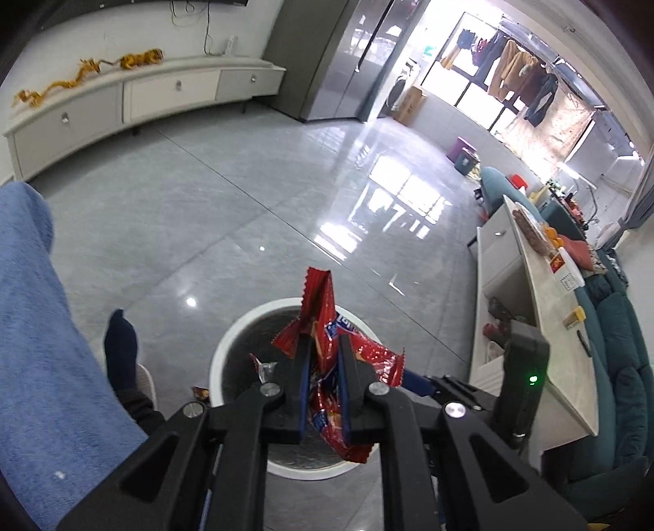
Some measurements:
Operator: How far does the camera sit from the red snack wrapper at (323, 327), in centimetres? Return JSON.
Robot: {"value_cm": 10.8}
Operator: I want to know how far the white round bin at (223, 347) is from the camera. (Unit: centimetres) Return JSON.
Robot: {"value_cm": 27.9}
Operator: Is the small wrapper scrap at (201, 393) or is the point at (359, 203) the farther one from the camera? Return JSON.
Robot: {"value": "point at (359, 203)"}
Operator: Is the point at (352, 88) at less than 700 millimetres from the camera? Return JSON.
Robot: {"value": false}
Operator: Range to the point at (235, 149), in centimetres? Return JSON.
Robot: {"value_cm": 113.5}
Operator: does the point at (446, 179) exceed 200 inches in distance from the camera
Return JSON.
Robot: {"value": false}
